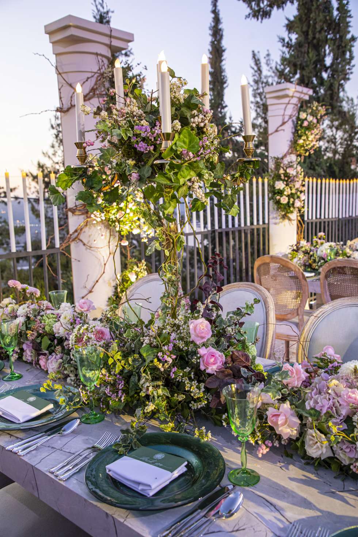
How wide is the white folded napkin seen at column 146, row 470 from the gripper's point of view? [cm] 10.5cm
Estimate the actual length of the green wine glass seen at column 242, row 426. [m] 0.223m
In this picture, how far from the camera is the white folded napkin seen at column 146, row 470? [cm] 148.5cm
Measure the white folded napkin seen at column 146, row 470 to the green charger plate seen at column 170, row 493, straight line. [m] 0.079m
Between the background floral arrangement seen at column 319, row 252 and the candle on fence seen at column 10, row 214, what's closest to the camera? the candle on fence
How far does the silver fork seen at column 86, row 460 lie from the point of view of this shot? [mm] 1605mm
